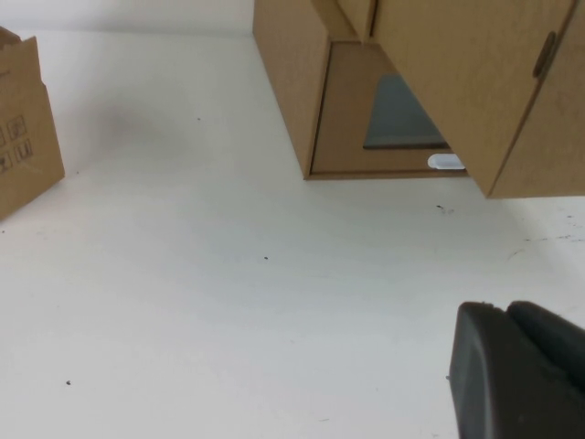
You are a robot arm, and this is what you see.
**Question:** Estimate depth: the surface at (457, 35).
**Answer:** 0.314 m

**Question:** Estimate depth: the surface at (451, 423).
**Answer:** 0.348 m

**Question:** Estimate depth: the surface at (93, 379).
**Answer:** 0.346 m

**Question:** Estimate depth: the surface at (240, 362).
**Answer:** 0.366 m

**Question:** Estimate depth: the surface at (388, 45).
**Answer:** 0.406 m

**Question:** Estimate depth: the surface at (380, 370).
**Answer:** 0.372 m

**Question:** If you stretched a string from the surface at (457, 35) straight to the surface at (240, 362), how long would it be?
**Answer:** 0.240 m

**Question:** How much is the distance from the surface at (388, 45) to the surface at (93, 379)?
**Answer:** 0.302 m

